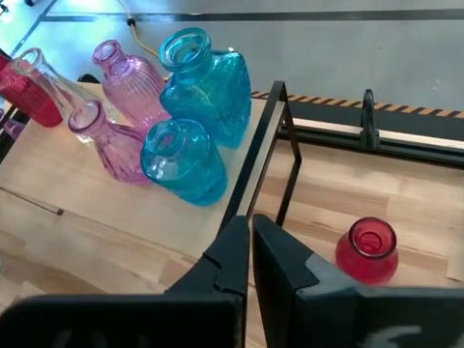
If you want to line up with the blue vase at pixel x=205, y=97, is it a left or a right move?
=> left
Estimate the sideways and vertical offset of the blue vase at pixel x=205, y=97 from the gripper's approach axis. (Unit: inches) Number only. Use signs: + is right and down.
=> (-0.9, -0.9)
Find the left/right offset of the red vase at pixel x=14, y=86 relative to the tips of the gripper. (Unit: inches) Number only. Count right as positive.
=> -11.1
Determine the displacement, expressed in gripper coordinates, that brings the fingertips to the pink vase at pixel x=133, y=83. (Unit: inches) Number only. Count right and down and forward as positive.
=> (-3.8, -1.2, 9.1)
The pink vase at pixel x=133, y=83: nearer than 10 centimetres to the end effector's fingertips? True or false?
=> false
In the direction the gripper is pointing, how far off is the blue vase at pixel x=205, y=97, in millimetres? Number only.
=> 183
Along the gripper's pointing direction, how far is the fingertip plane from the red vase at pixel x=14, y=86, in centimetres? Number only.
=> 32.8
